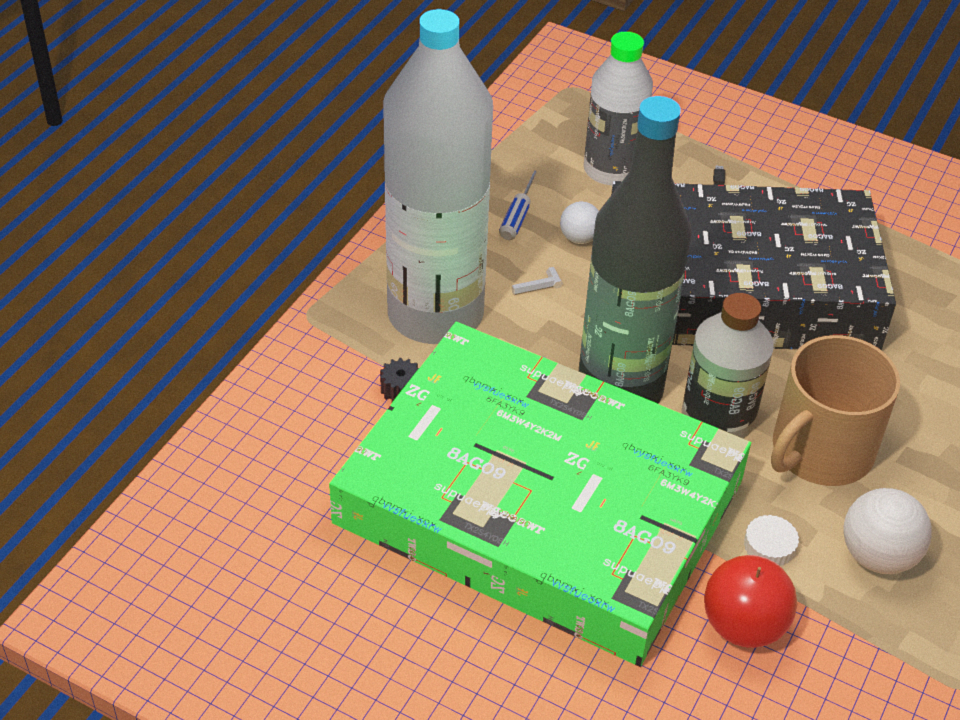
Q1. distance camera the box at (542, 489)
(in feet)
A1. approximately 3.9 ft

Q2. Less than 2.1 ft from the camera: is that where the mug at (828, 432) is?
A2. no

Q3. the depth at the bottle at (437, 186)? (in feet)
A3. approximately 4.1 ft

